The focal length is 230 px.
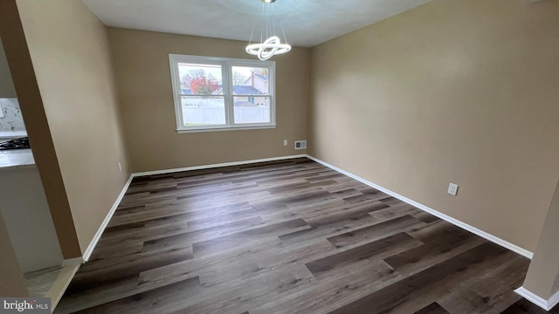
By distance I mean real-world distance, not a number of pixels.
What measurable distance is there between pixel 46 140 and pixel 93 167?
2.50ft

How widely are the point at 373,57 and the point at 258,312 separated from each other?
3413mm

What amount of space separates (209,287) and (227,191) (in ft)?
5.76

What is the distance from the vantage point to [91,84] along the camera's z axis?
252 centimetres

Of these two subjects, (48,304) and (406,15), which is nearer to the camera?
(48,304)

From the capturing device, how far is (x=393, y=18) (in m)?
2.90

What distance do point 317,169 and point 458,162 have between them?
233 centimetres

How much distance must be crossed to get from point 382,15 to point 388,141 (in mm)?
1651

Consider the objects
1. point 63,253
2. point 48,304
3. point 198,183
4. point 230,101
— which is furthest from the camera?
point 230,101

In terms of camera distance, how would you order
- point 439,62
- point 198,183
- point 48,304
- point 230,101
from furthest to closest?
point 230,101 → point 198,183 → point 439,62 → point 48,304

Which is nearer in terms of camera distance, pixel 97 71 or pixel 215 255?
pixel 215 255

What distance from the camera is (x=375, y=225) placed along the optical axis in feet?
8.12

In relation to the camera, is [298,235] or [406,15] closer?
[298,235]

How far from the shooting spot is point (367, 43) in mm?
3346

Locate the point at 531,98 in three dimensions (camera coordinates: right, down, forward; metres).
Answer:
(2.06, -0.48, 1.85)

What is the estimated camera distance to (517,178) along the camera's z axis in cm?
200

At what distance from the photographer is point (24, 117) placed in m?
1.57

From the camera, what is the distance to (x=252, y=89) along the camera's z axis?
14.8 feet

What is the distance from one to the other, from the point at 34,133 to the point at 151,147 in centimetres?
242

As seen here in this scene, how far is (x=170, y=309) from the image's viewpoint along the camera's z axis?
1.49m

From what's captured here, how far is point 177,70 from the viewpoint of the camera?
3875 mm

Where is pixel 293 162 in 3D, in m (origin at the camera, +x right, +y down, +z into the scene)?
(0.29, 0.12, 4.87)

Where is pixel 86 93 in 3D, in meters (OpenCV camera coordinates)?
(-2.01, -0.66, 2.35)
